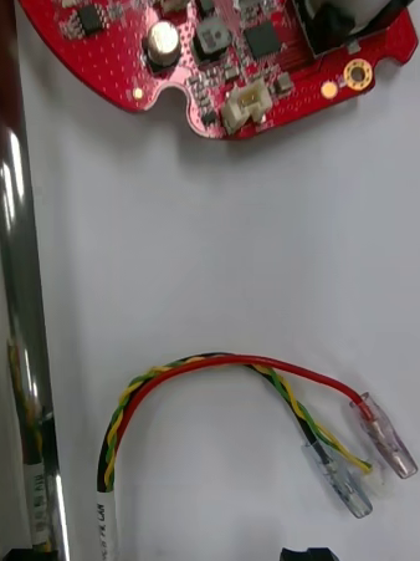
Prompt: depth of the point at (29,413)
Response: 11.1 centimetres

Prompt: I want to know how far the circuit board near (220,15) is from the camera.
Response: 10.2 centimetres

Prompt: Estimate the camera's range to the point at (276,41).
Response: 10.4 centimetres

Prompt: How far does the camera sit from the point at (85,93)?
Response: 11.4 centimetres

Prompt: How far away does the point at (95,518) sit from the point where this was shot?
Response: 12.1 centimetres

